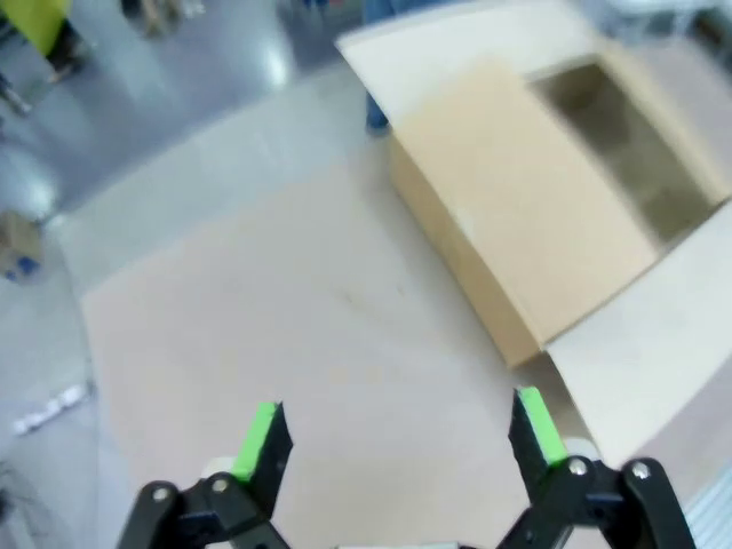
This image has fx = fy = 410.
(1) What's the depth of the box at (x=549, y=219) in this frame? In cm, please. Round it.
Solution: 32 centimeters.
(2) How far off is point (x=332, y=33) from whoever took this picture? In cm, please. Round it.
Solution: 183 centimeters.
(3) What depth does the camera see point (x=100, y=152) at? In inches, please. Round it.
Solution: 65 inches.
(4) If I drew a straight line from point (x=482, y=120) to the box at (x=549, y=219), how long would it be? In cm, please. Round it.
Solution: 11 centimeters.
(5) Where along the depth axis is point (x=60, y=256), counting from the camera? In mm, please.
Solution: 1466 millimeters.
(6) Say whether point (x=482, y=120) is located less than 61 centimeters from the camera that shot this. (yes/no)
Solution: Yes.
